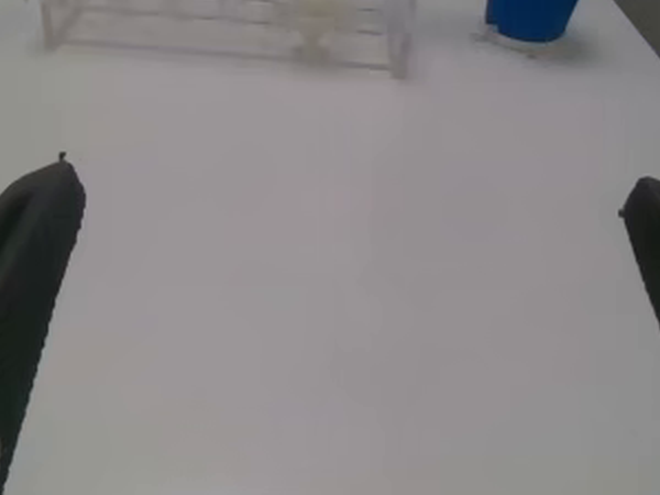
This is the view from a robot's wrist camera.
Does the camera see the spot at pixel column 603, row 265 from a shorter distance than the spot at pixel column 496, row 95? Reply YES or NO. YES.
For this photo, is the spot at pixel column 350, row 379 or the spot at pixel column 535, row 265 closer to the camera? The spot at pixel column 350, row 379.
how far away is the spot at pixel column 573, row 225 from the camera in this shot Roughly 0.375 metres.
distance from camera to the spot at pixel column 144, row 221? Roughly 0.340 metres.
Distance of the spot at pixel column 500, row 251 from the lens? Roughly 0.352 metres.
